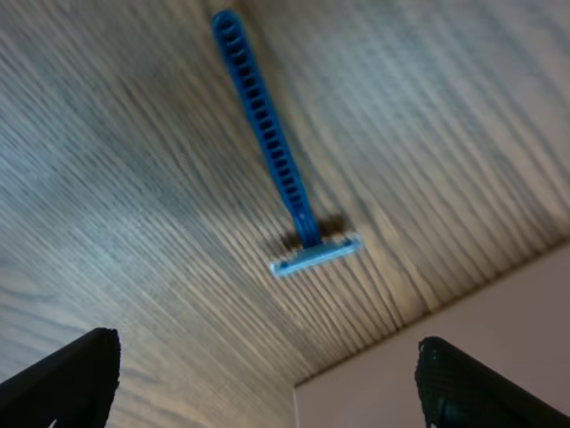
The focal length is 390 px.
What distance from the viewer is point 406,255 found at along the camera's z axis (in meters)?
0.202

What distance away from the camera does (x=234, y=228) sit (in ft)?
0.609

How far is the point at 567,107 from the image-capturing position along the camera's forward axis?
17.3 cm

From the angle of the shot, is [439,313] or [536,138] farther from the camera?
[439,313]

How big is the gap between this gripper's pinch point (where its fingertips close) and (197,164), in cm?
9.9

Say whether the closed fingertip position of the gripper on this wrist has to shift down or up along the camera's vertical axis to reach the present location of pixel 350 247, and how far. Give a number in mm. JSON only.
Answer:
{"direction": "up", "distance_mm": 19}

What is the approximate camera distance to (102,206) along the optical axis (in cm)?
17.4

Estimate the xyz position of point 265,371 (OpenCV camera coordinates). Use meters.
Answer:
(-0.012, 0.095, 0.233)

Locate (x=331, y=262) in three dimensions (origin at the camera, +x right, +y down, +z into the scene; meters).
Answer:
(0.024, 0.025, 0.200)

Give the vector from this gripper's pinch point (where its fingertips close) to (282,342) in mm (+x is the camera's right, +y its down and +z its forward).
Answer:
(4, 40, 128)

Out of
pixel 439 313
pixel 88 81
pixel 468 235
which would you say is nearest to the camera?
pixel 88 81

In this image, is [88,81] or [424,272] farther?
[424,272]

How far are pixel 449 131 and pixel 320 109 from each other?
0.059 m

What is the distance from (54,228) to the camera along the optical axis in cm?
17.7

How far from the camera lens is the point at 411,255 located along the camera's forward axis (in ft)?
0.664

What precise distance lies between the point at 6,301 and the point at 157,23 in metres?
0.162

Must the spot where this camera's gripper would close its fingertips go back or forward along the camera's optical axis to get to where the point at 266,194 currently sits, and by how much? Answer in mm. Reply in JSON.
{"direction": "forward", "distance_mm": 84}

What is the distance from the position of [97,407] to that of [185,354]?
0.144 meters

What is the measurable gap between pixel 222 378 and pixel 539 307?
175 millimetres

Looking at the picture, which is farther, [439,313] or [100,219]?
[439,313]

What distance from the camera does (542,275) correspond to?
201mm

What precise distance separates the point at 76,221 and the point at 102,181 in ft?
0.084

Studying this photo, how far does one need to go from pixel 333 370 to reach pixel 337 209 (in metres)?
0.109

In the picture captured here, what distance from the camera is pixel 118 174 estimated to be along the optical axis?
0.168 meters

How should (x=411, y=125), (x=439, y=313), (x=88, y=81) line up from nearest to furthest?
(x=88, y=81), (x=411, y=125), (x=439, y=313)

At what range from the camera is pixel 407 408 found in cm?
19.1

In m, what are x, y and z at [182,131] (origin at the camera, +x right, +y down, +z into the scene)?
(-0.044, -0.035, 0.162)
